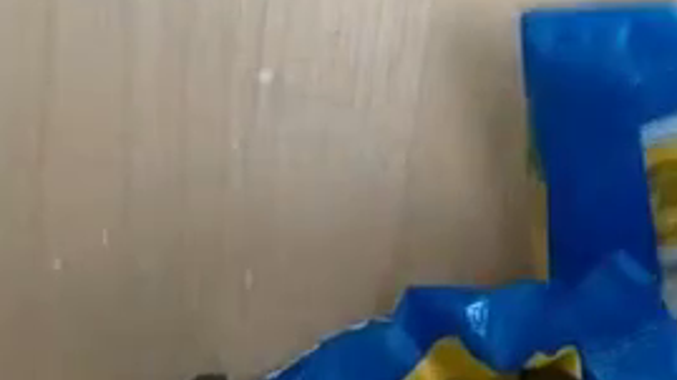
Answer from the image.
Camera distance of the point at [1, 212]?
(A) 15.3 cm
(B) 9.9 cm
B
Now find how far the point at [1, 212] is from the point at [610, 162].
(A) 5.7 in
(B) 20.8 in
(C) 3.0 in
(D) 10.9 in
C
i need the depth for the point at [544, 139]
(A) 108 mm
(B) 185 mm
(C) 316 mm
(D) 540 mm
A
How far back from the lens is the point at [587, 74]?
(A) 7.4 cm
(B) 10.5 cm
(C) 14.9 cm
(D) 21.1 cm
B
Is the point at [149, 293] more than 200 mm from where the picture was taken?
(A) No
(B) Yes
A
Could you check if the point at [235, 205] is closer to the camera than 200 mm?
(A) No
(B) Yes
B
